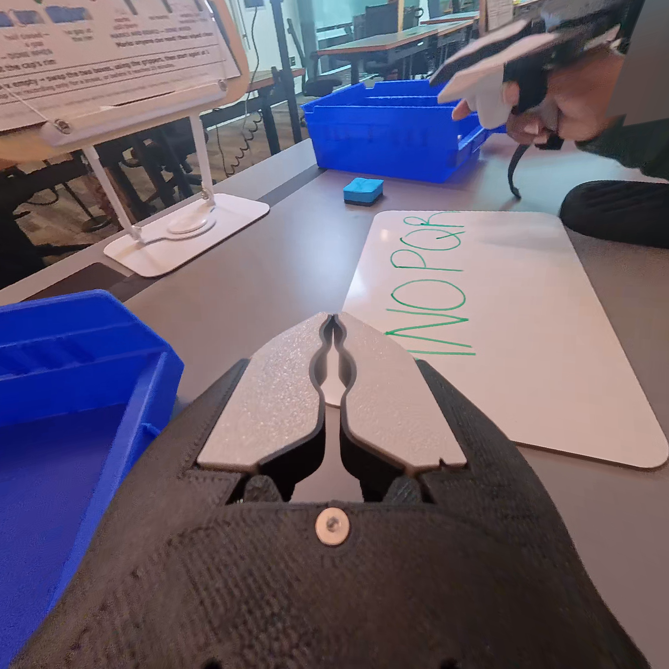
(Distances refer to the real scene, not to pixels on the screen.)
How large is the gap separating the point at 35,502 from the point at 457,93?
18.69 inches

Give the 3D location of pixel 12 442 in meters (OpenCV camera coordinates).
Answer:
(-0.256, 0.086, 0.223)

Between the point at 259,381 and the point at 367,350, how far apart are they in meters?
0.04

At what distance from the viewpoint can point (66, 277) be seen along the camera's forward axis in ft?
1.28

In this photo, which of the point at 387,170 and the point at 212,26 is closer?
the point at 212,26

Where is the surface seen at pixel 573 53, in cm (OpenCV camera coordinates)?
(19.8, -23.3, 23.3)

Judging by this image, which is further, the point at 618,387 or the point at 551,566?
the point at 618,387

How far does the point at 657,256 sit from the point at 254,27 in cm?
610.2

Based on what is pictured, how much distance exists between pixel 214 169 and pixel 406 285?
3398mm

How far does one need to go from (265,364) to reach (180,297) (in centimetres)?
29.3

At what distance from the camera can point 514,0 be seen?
88.4cm

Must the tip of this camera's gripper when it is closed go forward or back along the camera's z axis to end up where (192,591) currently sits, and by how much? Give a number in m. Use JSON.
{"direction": "back", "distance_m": 0.102}

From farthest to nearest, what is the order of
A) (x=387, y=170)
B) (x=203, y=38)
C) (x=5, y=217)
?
1. (x=5, y=217)
2. (x=387, y=170)
3. (x=203, y=38)

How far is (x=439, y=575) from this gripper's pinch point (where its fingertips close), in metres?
0.11

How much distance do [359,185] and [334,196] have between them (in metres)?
0.05

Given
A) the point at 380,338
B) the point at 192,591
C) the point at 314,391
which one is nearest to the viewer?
the point at 192,591

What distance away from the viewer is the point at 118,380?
21.9cm

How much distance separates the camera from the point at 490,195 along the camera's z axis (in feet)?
1.36

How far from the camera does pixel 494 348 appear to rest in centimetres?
23.3

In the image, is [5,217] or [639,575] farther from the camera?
[5,217]

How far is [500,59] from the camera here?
0.25 metres

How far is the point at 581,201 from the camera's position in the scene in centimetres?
33.7

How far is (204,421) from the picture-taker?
0.07 metres

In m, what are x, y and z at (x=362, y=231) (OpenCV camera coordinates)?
(0.038, -0.142, 0.387)

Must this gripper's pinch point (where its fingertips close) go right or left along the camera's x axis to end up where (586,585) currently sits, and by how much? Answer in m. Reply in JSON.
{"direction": "right", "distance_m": 0.042}

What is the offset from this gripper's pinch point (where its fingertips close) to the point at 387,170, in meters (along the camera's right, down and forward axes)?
(0.094, -0.282, 0.352)

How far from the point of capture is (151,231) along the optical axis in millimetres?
445
